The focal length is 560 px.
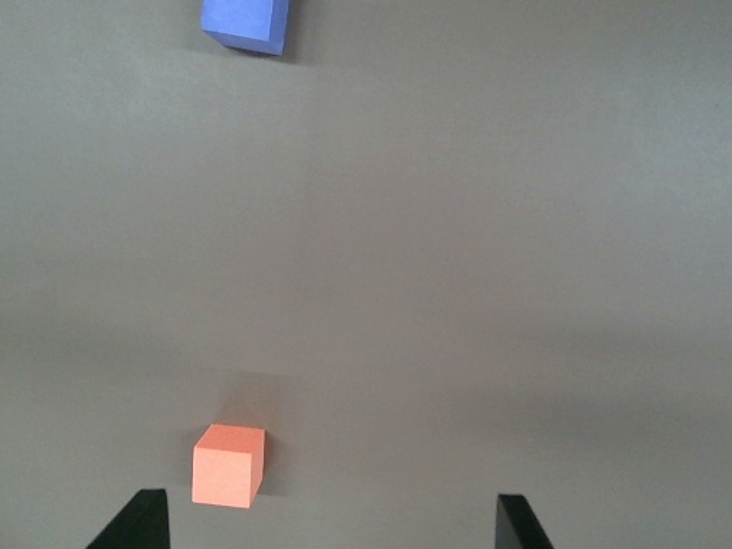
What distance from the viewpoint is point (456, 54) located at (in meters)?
0.537

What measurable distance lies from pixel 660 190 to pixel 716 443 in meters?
0.286

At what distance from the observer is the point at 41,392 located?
0.618m

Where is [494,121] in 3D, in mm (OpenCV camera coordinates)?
(125, -148, 546)

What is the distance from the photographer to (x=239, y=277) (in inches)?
23.03

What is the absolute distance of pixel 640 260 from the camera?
562 millimetres

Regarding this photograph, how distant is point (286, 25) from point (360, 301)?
278 millimetres

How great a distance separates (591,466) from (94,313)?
56.8 cm

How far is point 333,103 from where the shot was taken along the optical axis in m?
0.550

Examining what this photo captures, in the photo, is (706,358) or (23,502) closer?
(706,358)

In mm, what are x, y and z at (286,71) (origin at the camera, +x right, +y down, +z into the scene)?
(-77, -195, 547)

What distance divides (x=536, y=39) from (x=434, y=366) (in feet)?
1.107

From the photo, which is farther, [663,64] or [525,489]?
[525,489]

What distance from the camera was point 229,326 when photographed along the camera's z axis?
595 millimetres

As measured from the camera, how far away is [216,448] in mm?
565

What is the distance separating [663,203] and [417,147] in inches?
9.92

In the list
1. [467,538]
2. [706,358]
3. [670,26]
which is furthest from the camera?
[467,538]

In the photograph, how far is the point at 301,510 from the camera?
63.0 cm

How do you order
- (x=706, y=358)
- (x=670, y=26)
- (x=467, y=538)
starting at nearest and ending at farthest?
(x=670, y=26) < (x=706, y=358) < (x=467, y=538)

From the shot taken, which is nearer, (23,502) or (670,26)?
(670,26)

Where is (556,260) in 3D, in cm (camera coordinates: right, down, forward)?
(19.5, -1.4, 56.6)

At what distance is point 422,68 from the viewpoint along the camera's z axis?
54.1 centimetres

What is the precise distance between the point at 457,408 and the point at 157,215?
375mm
